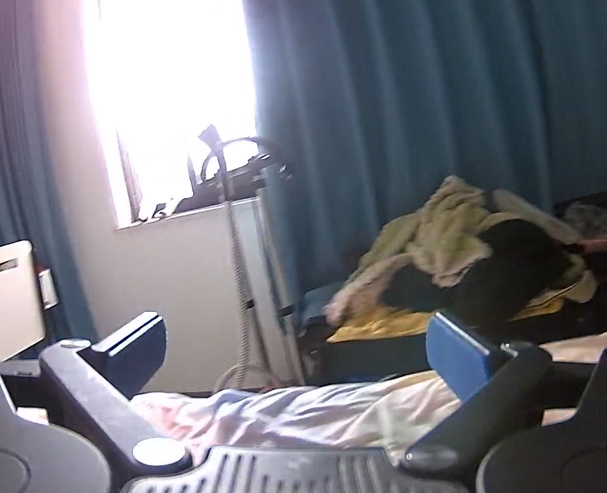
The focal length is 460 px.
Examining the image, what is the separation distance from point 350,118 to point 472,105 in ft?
1.406

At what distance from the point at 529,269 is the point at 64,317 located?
5.939 ft

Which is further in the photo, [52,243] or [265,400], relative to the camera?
[52,243]

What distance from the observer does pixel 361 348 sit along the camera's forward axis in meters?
1.183

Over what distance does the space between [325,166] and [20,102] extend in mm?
1399

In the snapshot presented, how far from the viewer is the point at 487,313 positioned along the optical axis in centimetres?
109.4

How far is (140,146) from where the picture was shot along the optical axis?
6.171ft

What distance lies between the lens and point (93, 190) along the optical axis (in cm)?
185.8

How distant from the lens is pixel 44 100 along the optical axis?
1.802 metres

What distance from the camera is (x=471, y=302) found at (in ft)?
3.644

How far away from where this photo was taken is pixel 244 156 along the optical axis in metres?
1.417

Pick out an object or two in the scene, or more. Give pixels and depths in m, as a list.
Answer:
- white chair (2, 300): 1.189 m

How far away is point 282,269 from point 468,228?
1.847ft

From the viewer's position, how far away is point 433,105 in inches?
58.89

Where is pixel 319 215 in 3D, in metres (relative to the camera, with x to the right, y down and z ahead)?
(0.056, -0.106, 1.613)

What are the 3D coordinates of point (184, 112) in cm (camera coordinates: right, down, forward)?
(-48.9, -54.4, 181.4)

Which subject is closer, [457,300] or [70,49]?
[457,300]

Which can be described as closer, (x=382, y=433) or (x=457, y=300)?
(x=382, y=433)
